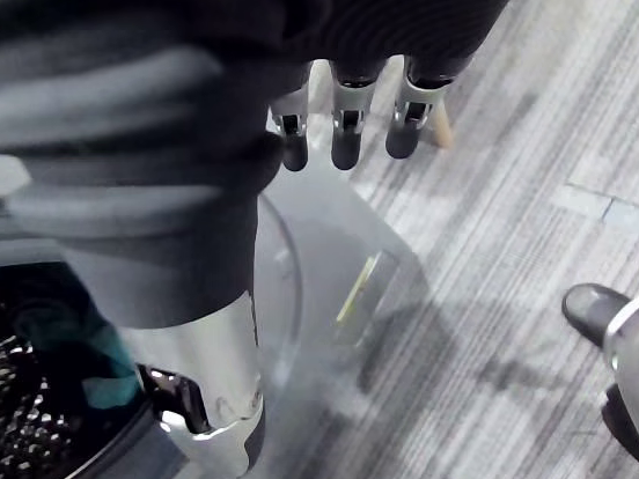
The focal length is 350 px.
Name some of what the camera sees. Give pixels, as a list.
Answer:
- teal garment (97, 360)

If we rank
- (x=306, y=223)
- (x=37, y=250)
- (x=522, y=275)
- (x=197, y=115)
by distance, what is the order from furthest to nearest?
(x=522, y=275), (x=306, y=223), (x=37, y=250), (x=197, y=115)

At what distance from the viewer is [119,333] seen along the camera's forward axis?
0.191ft

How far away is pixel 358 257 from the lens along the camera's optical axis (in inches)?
18.30

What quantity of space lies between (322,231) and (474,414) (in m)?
0.33

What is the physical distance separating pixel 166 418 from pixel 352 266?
40.2cm

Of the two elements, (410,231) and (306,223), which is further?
(410,231)

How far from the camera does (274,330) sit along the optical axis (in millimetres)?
375

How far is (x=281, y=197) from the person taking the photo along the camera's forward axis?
12.30 inches

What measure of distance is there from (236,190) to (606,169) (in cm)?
59.2

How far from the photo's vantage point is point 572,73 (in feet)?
1.75

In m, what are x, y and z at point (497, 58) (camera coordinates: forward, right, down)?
(0.590, 0.292, -0.298)

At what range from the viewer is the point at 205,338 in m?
0.06

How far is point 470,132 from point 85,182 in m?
0.62

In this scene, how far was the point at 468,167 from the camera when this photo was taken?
22.11 inches

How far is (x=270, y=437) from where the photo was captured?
0.46 metres

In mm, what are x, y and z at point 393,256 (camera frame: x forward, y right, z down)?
(554, 116, 26)

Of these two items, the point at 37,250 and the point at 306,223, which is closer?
the point at 37,250
